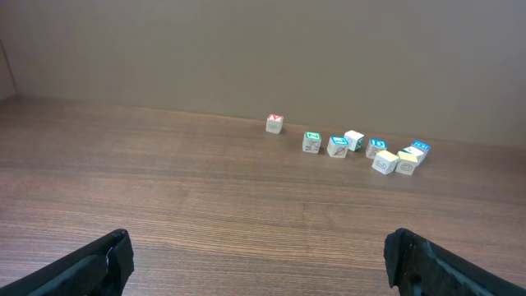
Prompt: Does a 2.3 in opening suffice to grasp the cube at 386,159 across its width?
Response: yes

